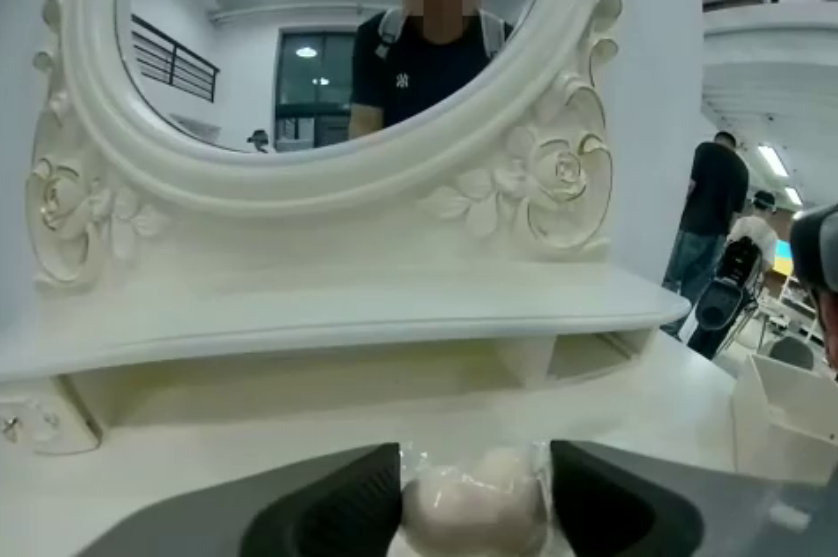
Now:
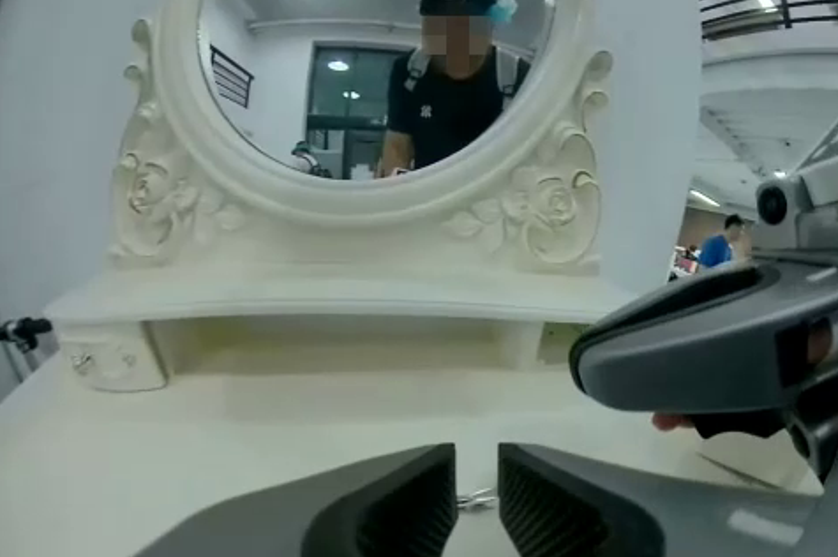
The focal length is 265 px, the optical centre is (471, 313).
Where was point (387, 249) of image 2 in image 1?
[347, 241]
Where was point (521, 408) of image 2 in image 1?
[535, 443]
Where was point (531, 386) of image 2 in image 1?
[542, 408]
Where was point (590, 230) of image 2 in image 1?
[600, 206]
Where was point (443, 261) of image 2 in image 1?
[422, 252]
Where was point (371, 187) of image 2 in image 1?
[321, 159]
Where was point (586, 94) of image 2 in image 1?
[593, 41]
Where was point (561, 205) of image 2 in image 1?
[569, 175]
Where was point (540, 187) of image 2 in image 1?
[542, 152]
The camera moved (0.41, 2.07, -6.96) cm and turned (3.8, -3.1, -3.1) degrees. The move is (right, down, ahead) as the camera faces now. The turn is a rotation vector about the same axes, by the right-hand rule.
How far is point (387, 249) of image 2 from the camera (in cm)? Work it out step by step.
In image 1: (347, 241)
Lens distortion: too large to triangulate
Depth ≈ 29.8 cm
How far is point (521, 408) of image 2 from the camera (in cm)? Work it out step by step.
In image 1: (535, 443)
Lens distortion: too large to triangulate
Depth ≈ 24.3 cm
